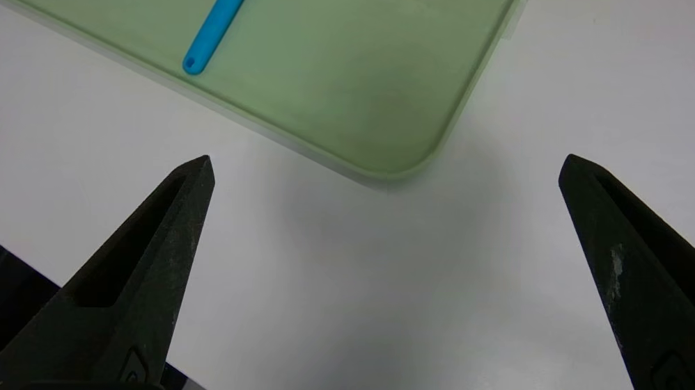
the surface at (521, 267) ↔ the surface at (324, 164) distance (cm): 11.9
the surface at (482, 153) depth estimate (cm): 24.5
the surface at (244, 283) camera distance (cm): 25.4
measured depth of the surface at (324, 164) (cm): 25.9
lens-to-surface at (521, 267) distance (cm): 23.1
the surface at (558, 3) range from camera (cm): 25.6
